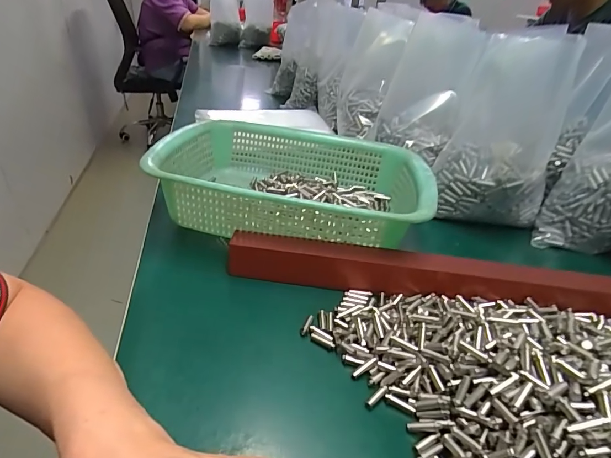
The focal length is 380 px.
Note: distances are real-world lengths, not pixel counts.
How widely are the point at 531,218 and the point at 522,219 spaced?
0.012 meters

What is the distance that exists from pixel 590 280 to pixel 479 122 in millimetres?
228

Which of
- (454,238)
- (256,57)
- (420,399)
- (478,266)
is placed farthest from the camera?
(256,57)

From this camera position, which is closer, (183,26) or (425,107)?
(425,107)

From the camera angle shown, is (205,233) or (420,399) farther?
(205,233)

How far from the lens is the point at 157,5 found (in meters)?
1.998

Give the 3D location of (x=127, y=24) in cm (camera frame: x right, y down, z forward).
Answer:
(-96.9, -111.1, 200.4)

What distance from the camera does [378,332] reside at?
12.21 inches

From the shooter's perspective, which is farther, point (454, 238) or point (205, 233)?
point (454, 238)

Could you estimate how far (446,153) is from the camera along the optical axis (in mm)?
498

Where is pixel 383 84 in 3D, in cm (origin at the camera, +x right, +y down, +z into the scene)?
(12.9, -24.2, 65.3)

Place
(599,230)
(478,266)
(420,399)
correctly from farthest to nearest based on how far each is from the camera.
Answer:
(599,230) > (478,266) > (420,399)

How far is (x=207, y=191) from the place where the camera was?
0.360 metres

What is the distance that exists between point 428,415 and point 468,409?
0.084 ft

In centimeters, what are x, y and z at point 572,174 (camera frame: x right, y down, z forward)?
(30.9, -6.3, 47.0)

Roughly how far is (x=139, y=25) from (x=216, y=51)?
72.4 centimetres

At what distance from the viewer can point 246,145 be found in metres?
0.547

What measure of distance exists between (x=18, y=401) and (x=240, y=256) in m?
0.193

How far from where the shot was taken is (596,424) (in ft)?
0.710

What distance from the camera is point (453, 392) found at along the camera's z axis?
26.7 centimetres

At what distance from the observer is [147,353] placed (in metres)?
0.417

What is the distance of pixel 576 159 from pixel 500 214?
0.342 ft

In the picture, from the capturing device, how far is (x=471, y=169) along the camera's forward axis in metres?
0.465
